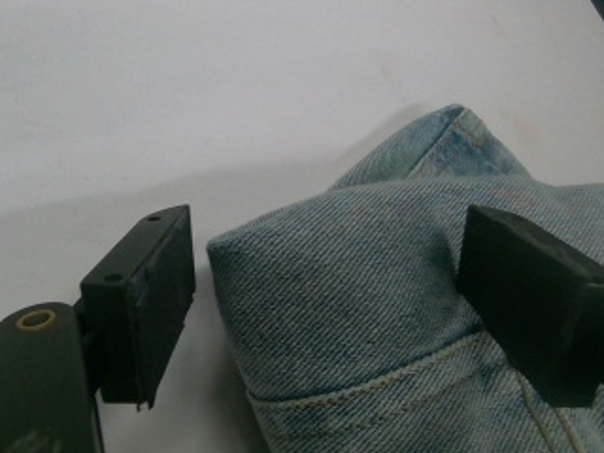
Of pixel (397, 95) and pixel (518, 242), which has the smaller depth? Return JSON. -> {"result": "pixel (518, 242)"}
What is the distance between pixel (297, 408) and pixel (44, 291), measured point to point? [centimetres] Return JSON. -> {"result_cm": 6.7}
Calculate the distance from pixel (557, 395) to pixel (108, 29). [centimetres] Return JSON. -> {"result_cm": 15.2}
What's the depth to pixel (557, 395)? [centimetres] Return JSON. -> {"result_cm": 6.7}
Which sits in front relative to the camera, pixel (108, 29) or pixel (529, 242)? Return JSON. -> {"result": "pixel (529, 242)"}
Measure pixel (529, 242) to pixel (397, 95), straight line. [centimetres] Return JSON. -> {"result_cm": 13.8}
Depth to pixel (44, 291), please. [centimetres] Return JSON. -> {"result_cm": 9.8}
